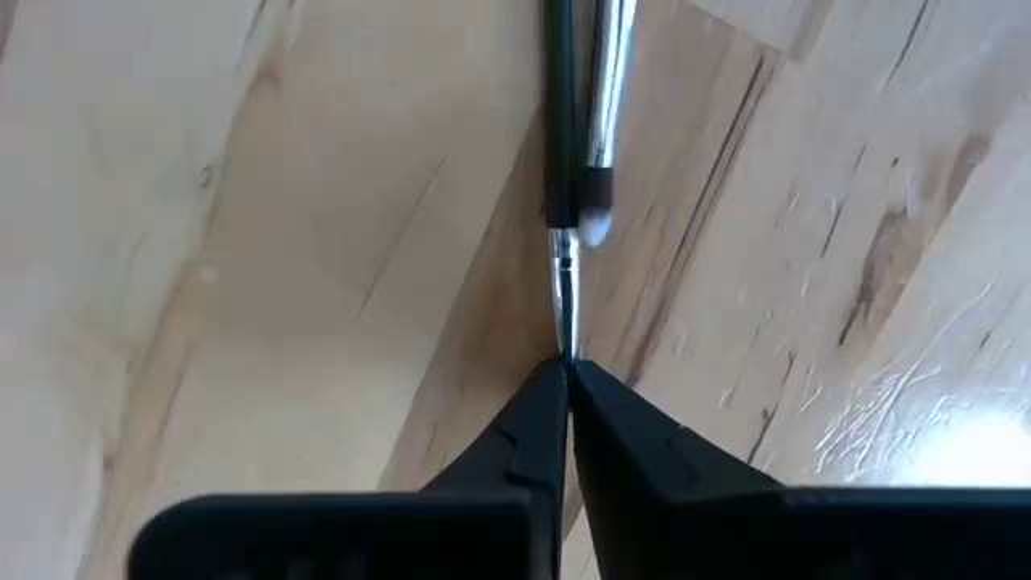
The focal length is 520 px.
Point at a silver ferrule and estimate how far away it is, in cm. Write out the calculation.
Pixel: (564, 236)
Edge pixels: (564, 229), (564, 356)
Span in pixels = 356 − 229 = 127 px
True span ≈ 2.5 cm
Depth = focal length × true span ÷ span in pixels = 520 × 2.5 ÷ 127 = 10.2 cm
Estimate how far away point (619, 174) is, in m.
0.099
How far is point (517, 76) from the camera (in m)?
0.094
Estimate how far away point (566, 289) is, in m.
0.102
